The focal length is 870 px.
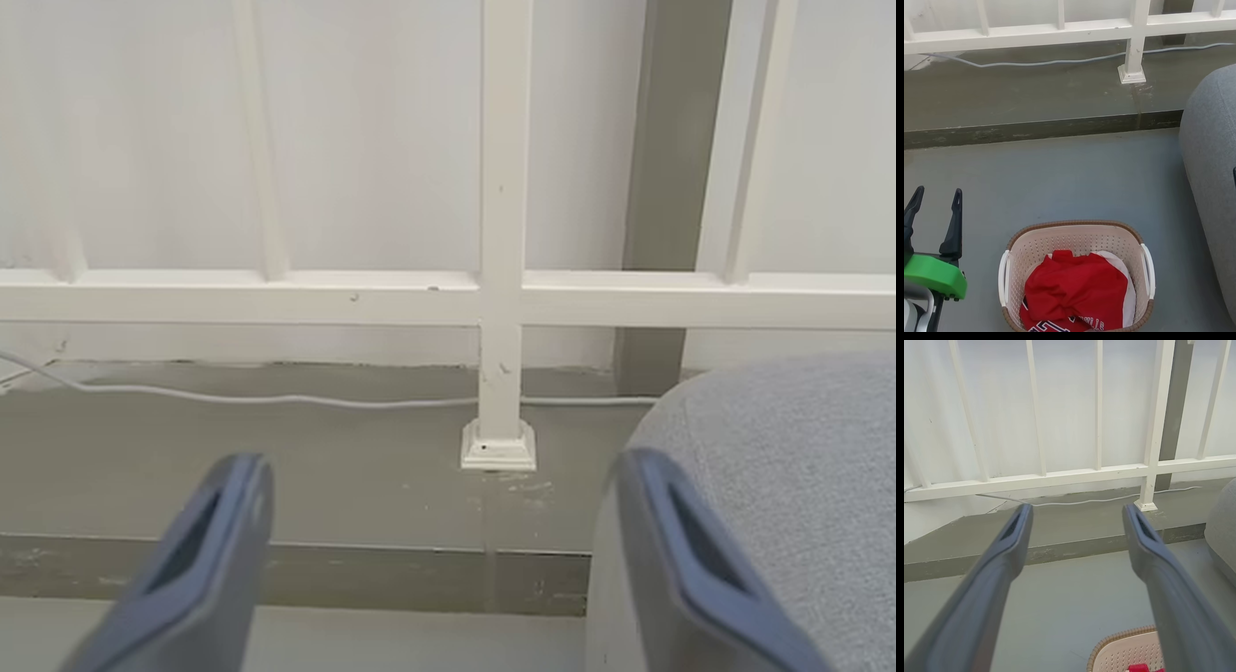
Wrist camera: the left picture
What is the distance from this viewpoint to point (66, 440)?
34.41 inches

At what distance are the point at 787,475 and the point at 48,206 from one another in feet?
2.11

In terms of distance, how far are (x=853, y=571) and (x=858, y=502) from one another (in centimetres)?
4.0

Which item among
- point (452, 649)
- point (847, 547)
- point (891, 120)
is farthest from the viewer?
point (891, 120)

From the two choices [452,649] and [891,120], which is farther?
[891,120]

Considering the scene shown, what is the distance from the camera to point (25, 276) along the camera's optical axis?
0.79 meters

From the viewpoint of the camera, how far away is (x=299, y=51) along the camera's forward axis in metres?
0.92

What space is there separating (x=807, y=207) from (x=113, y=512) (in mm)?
771

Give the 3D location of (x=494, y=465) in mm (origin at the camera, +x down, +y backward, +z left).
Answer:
(125, -821, -43)

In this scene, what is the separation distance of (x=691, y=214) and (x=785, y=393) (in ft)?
1.64

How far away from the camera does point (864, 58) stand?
88.6 centimetres

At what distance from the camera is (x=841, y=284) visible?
0.75 m

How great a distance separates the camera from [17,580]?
758mm

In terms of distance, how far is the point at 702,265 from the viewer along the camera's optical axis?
94.1 cm

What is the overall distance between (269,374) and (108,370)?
20.1 centimetres

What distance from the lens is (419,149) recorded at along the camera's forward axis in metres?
0.95

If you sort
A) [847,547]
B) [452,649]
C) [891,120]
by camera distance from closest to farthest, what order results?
[847,547], [452,649], [891,120]

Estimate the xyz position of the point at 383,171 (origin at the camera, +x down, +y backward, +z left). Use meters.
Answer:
(-0.177, -0.967, 0.071)

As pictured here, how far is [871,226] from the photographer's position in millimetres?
960

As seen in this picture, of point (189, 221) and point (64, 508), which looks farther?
point (189, 221)

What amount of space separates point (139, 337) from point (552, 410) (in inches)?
20.23

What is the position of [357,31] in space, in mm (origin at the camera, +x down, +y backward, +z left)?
(-308, -904, 93)

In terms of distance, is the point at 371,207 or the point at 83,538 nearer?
the point at 83,538
